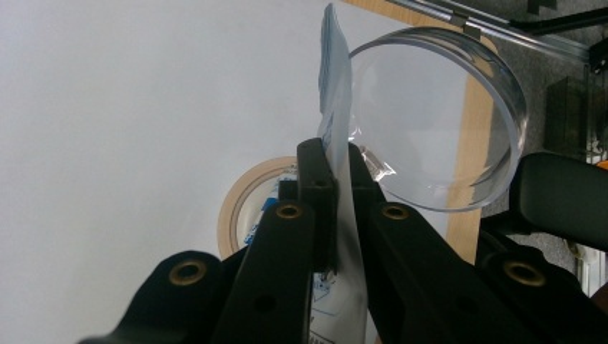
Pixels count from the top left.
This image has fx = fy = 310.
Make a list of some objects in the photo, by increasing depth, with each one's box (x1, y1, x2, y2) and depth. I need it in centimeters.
beige tape roll: [218, 156, 297, 259], 16.4 cm
black chair: [476, 153, 608, 264], 34.3 cm

